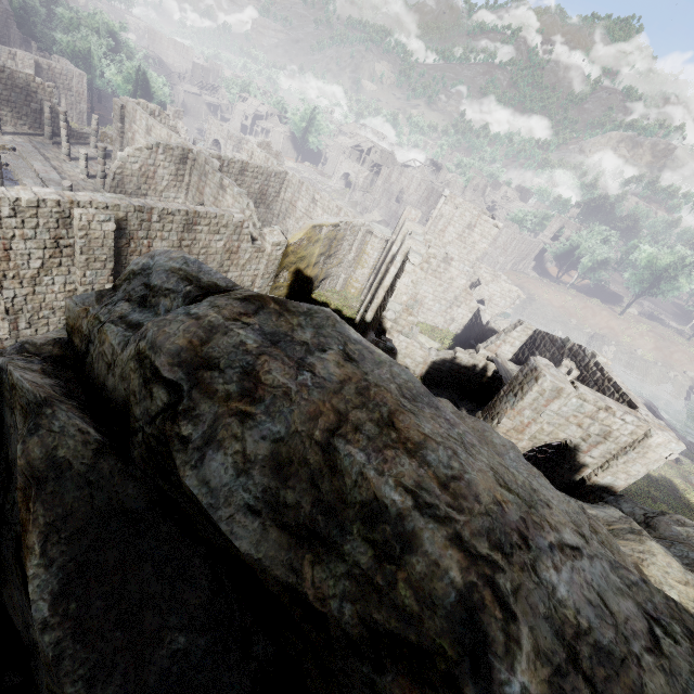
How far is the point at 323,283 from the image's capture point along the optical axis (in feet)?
96.8

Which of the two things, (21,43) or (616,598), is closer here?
(616,598)

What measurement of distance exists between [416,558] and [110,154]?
45.8m

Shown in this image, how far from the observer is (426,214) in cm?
6481

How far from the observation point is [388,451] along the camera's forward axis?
1.49 m

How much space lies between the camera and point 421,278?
20.8 metres

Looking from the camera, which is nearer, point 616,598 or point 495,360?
point 616,598

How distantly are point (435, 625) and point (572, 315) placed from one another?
228ft

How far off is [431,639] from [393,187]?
75217mm

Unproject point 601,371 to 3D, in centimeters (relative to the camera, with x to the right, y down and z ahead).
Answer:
(1145, 110, 1562)

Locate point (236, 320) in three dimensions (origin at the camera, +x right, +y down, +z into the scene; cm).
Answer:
(-60, -15, 191)

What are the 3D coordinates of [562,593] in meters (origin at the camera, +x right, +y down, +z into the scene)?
(0.80, 0.92, 1.29)

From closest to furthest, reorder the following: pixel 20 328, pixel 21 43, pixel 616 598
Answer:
pixel 616 598, pixel 20 328, pixel 21 43

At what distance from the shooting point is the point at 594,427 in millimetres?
12508

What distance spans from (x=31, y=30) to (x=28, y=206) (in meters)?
71.2

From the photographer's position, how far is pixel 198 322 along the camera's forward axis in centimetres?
190

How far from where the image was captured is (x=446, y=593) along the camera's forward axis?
1211mm

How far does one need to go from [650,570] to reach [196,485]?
9.32m

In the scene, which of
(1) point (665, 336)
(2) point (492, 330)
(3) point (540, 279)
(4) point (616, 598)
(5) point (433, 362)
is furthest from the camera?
(3) point (540, 279)

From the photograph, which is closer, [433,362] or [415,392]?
[415,392]

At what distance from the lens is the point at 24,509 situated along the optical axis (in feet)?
6.09

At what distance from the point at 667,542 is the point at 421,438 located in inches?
471

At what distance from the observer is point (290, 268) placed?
80.9 ft
